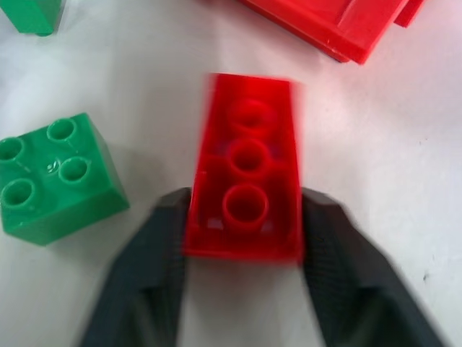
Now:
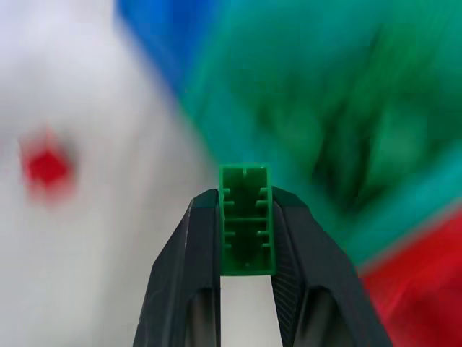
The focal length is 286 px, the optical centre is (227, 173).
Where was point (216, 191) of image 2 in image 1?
on the gripper
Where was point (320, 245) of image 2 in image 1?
on the gripper
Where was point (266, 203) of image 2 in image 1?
on the gripper
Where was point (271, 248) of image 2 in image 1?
on the gripper
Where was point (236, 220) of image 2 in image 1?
moved
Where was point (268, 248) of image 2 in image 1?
on the gripper
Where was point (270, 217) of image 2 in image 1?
on the gripper
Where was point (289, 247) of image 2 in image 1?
on the gripper
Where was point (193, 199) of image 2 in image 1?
on the gripper
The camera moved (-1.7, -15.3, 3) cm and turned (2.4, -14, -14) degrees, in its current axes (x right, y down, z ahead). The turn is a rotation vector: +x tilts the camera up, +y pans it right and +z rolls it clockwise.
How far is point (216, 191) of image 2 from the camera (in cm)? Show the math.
In image 1: it moves with the camera, so can't triangulate
Depth ≈ 9.5 cm
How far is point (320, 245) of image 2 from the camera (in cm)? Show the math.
In image 1: it moves with the camera, so can't triangulate
Depth ≈ 6.5 cm
